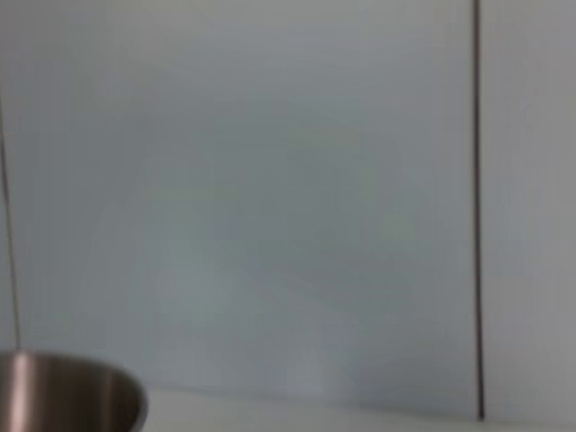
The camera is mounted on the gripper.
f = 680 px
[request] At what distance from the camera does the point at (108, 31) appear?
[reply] The point at (108, 31) sits about 21.1in away.
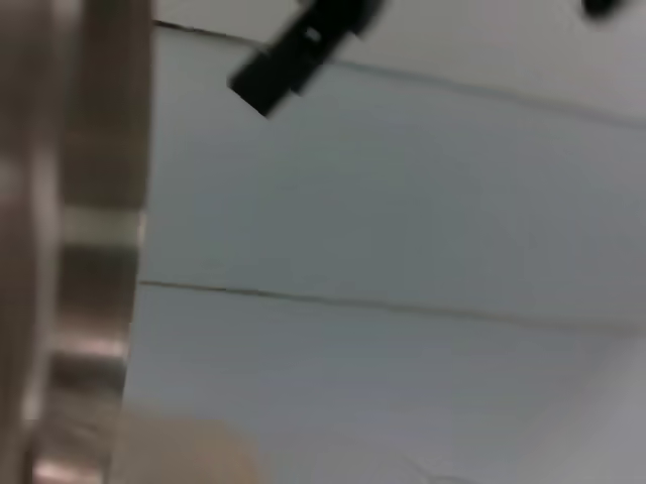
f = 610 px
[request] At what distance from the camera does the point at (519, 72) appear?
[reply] The point at (519, 72) sits about 33.8in away.
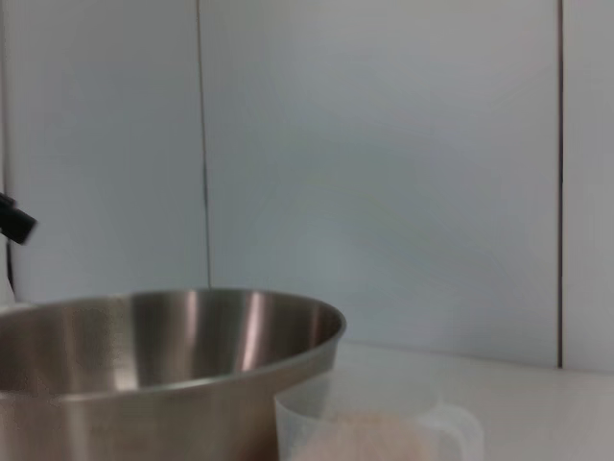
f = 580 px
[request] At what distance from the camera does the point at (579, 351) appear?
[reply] The point at (579, 351) sits about 20.4in away.
